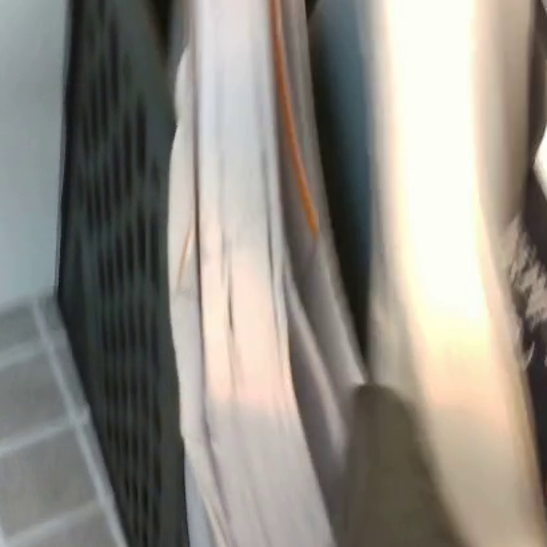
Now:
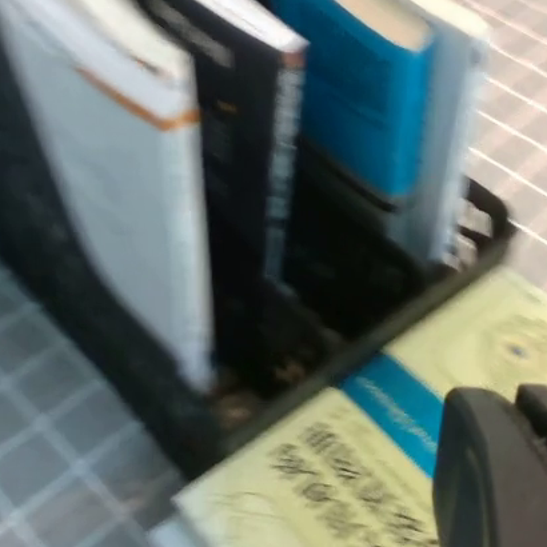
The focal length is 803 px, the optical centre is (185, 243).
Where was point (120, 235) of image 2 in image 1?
out of view
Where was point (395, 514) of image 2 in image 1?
out of view
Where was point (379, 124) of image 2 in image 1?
out of view
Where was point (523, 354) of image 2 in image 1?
out of view
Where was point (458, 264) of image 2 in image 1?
out of view
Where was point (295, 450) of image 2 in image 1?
out of view
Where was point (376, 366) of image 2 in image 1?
out of view
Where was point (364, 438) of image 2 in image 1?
out of view
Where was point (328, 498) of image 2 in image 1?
out of view
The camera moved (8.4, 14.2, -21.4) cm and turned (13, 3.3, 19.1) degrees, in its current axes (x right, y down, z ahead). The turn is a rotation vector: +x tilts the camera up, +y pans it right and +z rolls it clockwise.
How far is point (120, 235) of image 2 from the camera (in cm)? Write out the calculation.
Match in image 1: out of view, so can't triangulate
Depth ≈ 40.9 cm
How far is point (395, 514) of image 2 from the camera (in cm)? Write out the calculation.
Match in image 1: out of view, so can't triangulate
Depth ≈ 44.1 cm
